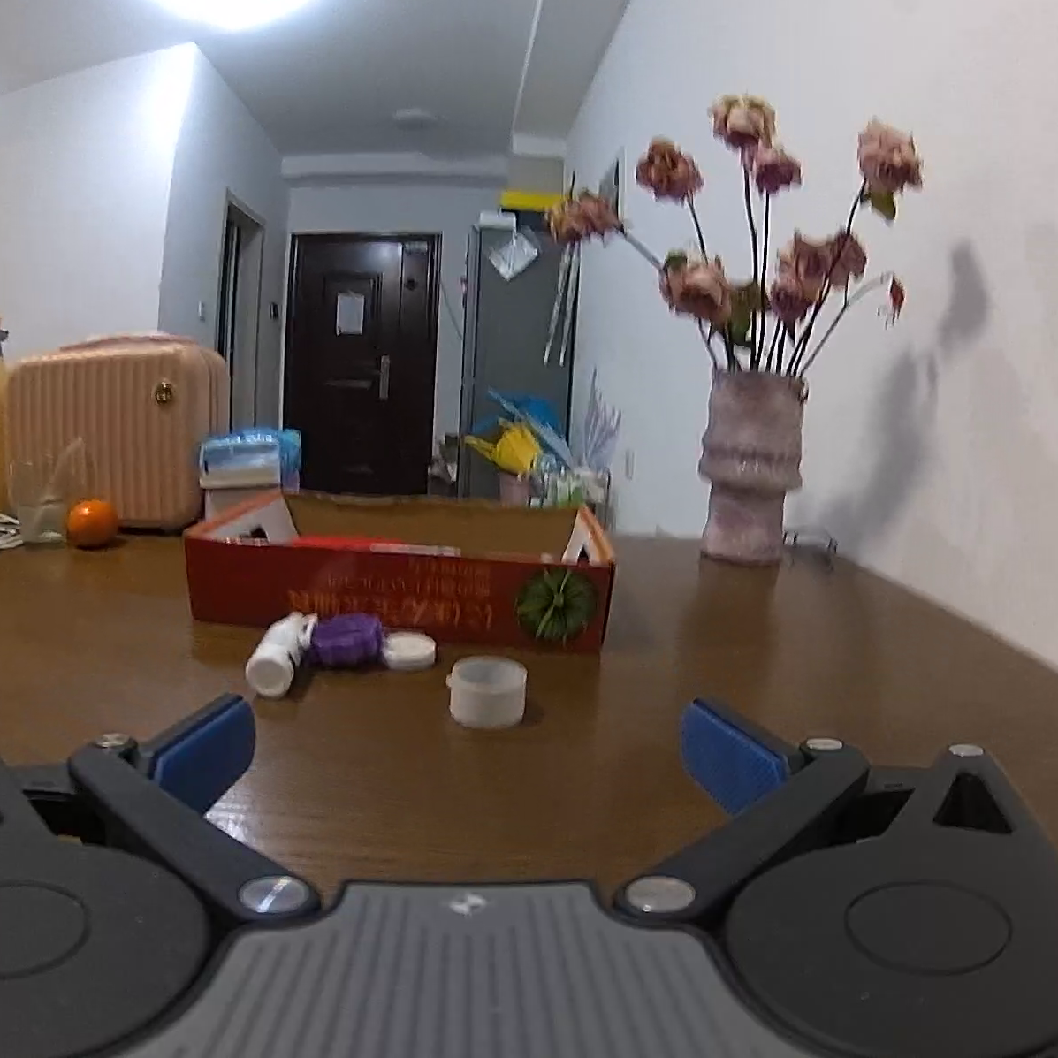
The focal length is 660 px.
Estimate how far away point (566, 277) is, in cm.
313.1
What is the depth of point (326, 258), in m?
4.701
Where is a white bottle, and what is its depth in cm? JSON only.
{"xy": [279, 657], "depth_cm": 38.3}
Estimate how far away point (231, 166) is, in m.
3.262
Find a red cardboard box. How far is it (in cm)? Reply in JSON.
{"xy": [399, 604], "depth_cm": 47.4}
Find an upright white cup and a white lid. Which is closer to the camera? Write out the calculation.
Upright white cup: pixel (487, 690), depth ≈ 36.7 cm
White lid: pixel (408, 651), depth ≈ 44.4 cm
Comparison: 36.7 < 44.4
Closer to the camera: upright white cup
